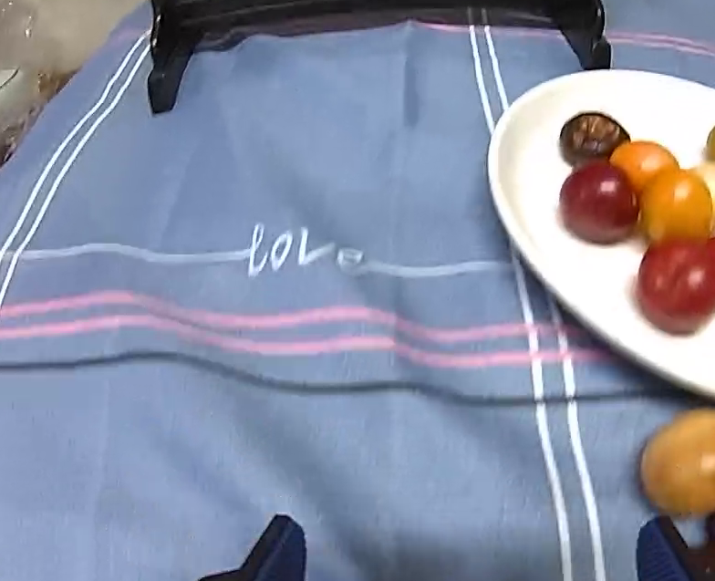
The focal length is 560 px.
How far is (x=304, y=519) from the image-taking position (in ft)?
0.64

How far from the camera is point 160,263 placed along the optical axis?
28.4 centimetres

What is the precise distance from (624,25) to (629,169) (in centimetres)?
27.2

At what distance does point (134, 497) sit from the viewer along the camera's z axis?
0.675 ft

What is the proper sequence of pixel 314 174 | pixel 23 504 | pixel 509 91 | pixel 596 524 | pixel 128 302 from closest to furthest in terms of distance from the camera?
pixel 596 524
pixel 23 504
pixel 128 302
pixel 314 174
pixel 509 91

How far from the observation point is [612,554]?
6.93 inches

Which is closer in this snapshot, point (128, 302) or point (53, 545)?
point (53, 545)

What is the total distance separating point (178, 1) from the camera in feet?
1.33

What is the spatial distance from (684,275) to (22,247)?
0.35 m

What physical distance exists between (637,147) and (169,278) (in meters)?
0.25

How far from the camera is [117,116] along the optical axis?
0.39 m

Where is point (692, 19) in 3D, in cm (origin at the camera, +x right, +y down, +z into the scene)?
(30.7, -28.4, 43.4)

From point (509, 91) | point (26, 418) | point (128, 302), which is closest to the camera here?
point (26, 418)

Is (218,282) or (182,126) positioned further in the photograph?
(182,126)

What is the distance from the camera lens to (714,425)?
168 mm

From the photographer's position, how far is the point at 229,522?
0.20 meters

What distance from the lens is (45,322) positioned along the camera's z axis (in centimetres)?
26.3

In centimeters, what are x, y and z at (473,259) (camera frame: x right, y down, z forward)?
(5.6, -1.6, 26.8)

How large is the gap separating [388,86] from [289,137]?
8.1 cm

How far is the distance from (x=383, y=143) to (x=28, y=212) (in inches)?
9.14

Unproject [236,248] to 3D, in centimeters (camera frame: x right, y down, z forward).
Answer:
(-6.2, -2.2, 28.4)

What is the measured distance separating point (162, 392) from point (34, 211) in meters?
0.18
